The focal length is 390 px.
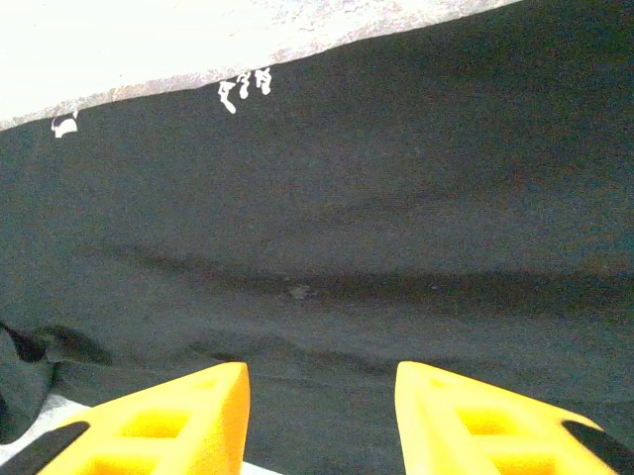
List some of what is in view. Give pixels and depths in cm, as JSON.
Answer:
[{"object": "lettering", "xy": [243, 89], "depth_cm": 16.3}, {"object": "flat black cloth", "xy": [347, 198], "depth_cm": 16.2}]

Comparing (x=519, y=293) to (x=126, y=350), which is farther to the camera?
(x=126, y=350)

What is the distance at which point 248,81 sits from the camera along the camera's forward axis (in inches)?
6.34

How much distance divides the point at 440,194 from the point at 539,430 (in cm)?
9.7

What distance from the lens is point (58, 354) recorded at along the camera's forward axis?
28.5 centimetres

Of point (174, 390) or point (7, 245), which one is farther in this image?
point (7, 245)

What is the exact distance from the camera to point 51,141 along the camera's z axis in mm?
223

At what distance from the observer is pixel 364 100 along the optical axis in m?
0.14

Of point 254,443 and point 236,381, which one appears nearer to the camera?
point 236,381

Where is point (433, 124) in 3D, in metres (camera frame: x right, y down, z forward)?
(0.040, -0.039, 0.138)

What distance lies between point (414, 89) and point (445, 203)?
0.04 meters

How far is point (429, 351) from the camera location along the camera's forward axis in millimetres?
171

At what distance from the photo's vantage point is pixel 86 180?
0.22 m

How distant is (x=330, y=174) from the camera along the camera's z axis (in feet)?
0.53

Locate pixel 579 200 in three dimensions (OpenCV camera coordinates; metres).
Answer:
(0.086, -0.011, 0.128)

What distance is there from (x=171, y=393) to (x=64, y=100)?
0.661ft

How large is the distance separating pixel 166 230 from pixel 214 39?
10.2cm

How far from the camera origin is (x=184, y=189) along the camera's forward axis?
0.20m
